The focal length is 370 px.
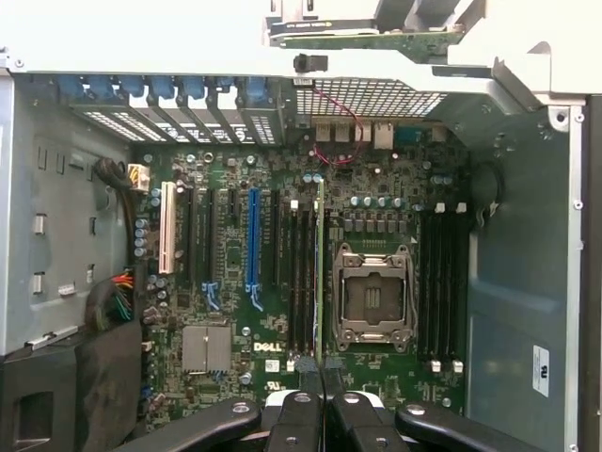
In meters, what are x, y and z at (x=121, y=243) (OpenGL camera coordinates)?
(-0.168, -0.012, -0.348)

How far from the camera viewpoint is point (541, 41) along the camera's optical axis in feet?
0.723

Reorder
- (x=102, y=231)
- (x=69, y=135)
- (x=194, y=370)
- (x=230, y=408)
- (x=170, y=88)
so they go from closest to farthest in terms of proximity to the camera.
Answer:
(x=230, y=408) < (x=170, y=88) < (x=69, y=135) < (x=102, y=231) < (x=194, y=370)

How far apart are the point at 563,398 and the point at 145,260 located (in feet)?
1.134

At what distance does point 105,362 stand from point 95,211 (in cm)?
12.0

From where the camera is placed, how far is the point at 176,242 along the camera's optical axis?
358 millimetres

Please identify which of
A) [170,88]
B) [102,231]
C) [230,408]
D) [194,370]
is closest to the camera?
[230,408]

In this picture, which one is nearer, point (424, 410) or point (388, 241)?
point (424, 410)

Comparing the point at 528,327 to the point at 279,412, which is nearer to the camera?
the point at 279,412

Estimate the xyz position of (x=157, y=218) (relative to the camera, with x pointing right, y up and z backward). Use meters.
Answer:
(-0.138, 0.011, -0.358)

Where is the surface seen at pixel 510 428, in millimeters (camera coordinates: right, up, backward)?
(160, -151, -279)

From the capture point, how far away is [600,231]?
208 mm

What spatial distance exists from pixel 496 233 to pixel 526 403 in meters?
0.133

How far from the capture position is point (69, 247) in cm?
27.0

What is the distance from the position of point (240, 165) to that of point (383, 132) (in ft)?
0.452

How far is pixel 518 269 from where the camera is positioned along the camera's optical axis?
0.905 ft

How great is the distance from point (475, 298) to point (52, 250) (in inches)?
13.77

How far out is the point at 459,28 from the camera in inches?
11.59

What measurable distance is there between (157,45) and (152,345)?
26.9 cm

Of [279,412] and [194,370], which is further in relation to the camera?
[194,370]

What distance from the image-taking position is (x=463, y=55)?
0.737ft

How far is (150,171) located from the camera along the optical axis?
14.17 inches

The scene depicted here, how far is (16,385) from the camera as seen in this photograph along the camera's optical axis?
8.47 inches
